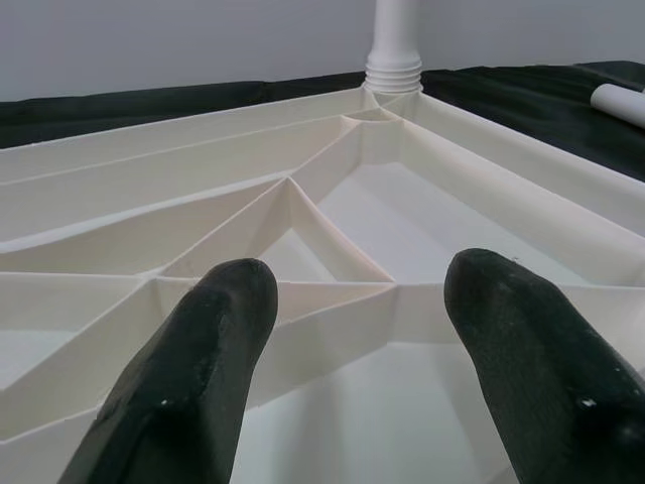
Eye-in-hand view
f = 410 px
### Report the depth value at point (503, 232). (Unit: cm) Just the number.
25.0

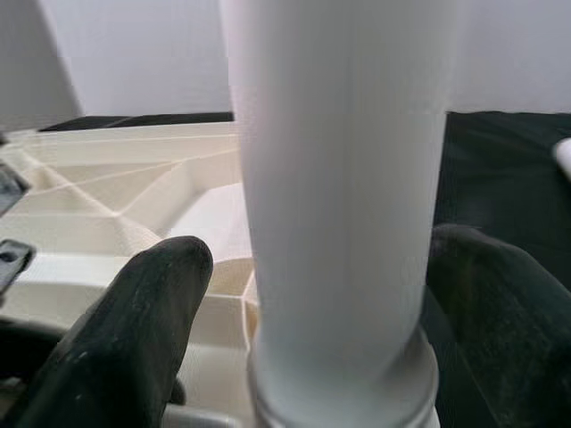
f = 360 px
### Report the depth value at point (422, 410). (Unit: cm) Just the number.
7.6

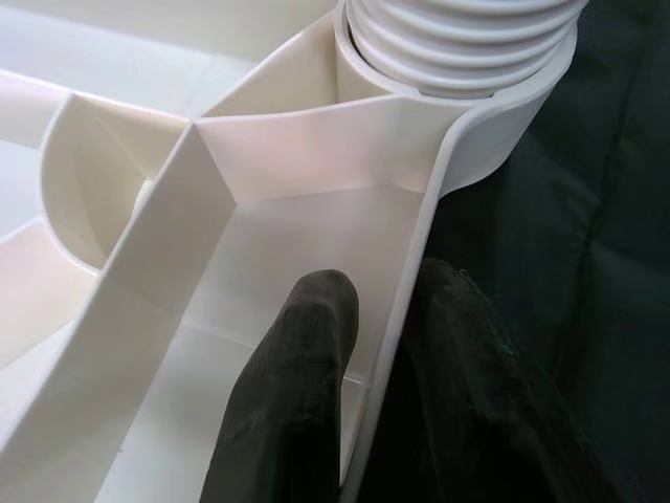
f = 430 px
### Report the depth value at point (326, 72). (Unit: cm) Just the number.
14.4

